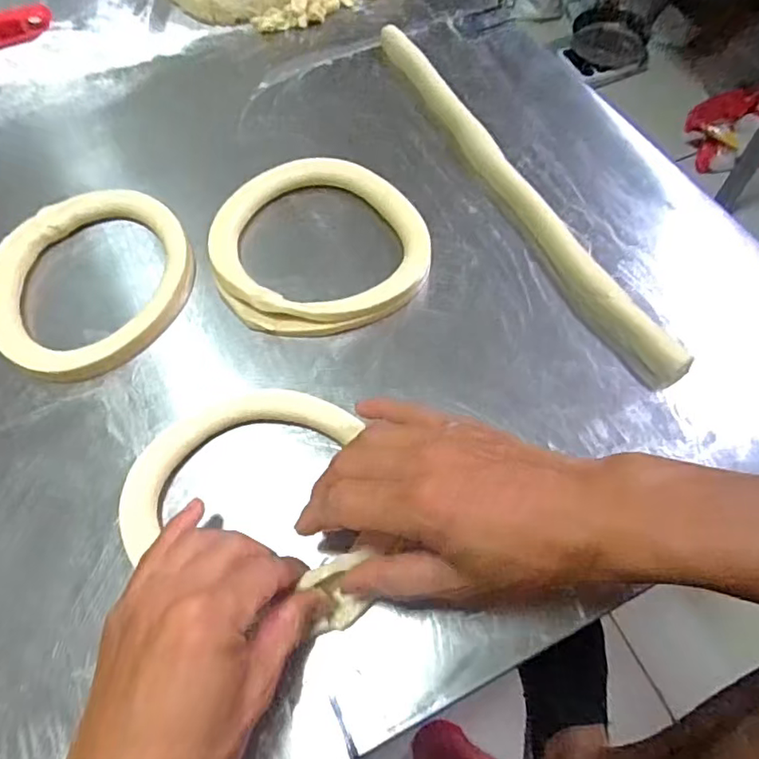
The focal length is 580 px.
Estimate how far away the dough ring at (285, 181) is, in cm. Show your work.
Endpoints: (207, 246), (431, 246)
Actual size ~ 17.0 cm
Size in pixels = 431 - 207 = 224 px
Depth = focal length * actual size / size in pixels = 580 * 17.0 / 224 = 44.0 cm
